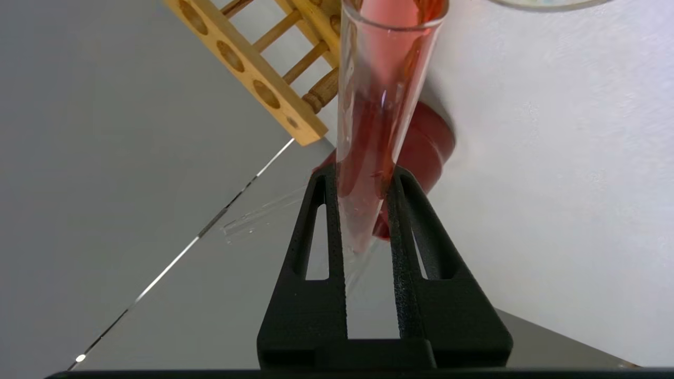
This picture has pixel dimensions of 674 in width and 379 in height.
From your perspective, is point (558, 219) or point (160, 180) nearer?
point (558, 219)

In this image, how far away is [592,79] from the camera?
0.530 ft

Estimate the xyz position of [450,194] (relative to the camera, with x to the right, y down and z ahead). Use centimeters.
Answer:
(11.7, 0.8, 34.1)

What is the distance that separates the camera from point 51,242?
13.57 inches

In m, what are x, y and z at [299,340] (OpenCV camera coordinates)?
(-0.007, 0.031, 0.068)

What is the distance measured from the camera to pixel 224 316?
0.412m

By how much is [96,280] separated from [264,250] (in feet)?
0.597

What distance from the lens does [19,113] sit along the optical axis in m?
0.331

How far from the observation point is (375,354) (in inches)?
2.37

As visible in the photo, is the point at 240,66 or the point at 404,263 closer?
the point at 404,263

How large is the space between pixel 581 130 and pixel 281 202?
32.6 cm

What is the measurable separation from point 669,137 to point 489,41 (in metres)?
0.095

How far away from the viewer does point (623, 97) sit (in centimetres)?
15.8

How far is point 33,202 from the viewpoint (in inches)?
13.30

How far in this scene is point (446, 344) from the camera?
6.6 cm

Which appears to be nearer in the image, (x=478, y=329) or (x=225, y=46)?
(x=478, y=329)

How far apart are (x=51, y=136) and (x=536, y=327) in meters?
0.671

